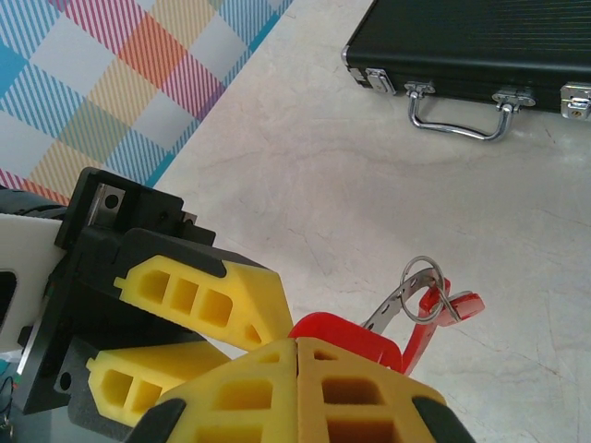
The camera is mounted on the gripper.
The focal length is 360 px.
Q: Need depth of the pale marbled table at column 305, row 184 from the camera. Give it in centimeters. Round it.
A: About 46 cm.
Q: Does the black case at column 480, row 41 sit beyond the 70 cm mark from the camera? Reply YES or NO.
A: NO.
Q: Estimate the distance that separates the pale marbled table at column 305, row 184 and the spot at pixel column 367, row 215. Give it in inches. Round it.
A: Roughly 4 in in a straight line.
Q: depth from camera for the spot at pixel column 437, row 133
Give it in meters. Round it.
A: I'd estimate 0.38 m.
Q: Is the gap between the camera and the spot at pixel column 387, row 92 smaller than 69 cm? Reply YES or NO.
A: YES.
